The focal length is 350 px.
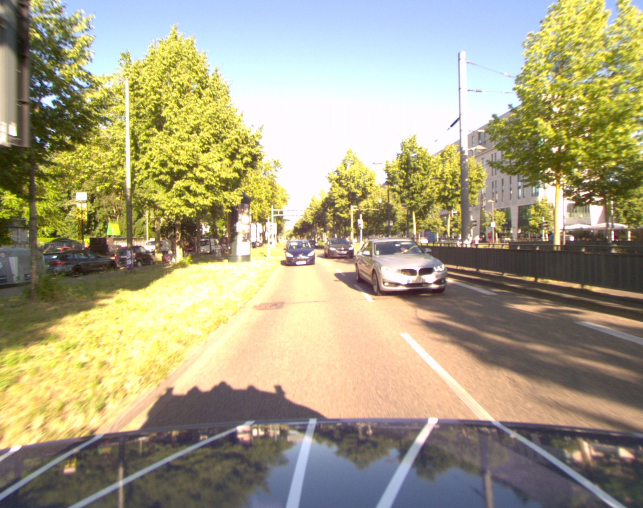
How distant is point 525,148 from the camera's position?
10532mm

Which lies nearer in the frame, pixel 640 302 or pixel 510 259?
pixel 640 302

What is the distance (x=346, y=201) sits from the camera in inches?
1475

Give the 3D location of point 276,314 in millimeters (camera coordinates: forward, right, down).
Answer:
(8319, -1047, 1389)

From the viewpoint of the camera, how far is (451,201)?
39171mm

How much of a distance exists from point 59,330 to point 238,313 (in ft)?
10.2

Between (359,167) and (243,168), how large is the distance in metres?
21.4

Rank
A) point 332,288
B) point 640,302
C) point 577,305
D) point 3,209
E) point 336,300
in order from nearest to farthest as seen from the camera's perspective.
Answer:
1. point 640,302
2. point 577,305
3. point 336,300
4. point 332,288
5. point 3,209

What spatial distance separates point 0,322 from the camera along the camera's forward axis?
6.41 metres

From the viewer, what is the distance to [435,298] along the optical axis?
9.37 metres

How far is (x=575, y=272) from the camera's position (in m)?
8.11

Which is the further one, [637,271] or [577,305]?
[577,305]

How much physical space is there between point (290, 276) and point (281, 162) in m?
38.8

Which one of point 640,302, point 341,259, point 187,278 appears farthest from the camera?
point 341,259

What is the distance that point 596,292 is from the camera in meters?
7.55

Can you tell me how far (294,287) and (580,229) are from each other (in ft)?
188

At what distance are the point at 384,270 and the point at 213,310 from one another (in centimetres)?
475

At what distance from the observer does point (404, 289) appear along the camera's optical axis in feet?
36.0

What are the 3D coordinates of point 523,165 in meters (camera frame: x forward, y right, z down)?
(9.72, 5.51, -2.44)

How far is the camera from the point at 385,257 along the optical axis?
1118 cm

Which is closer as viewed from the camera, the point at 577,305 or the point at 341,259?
the point at 577,305

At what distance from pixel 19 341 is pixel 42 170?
17.8ft

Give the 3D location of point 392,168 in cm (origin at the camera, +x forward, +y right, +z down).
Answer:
(1866, 374, -451)
